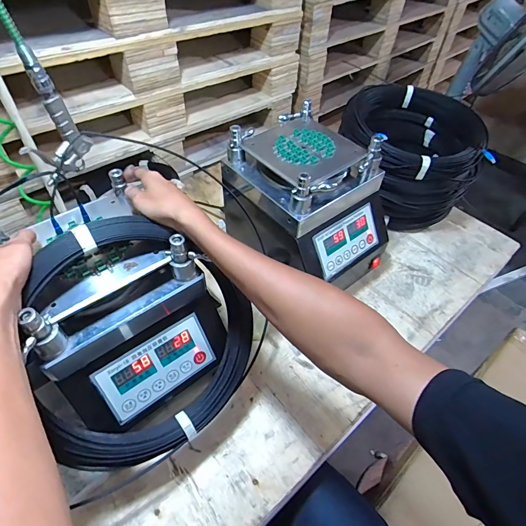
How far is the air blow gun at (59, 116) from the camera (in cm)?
48.8
